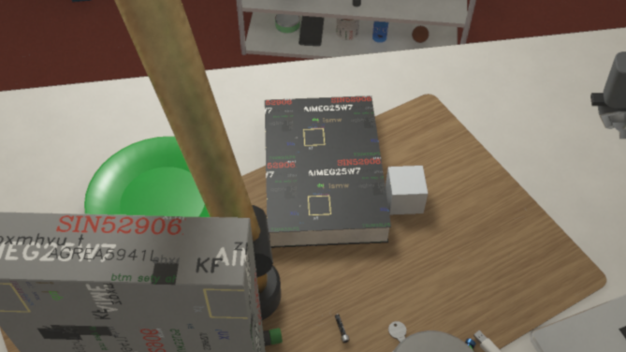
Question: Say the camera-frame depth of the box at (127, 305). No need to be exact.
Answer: 504 mm

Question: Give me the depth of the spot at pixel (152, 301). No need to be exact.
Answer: 499 mm

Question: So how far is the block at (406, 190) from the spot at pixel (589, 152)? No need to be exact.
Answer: 274 mm

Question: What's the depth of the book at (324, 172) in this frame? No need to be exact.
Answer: 867 mm

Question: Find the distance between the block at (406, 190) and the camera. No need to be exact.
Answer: 842 mm

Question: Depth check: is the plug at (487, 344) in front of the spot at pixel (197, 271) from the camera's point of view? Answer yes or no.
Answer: no

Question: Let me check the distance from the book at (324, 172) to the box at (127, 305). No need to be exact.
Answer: 403 mm

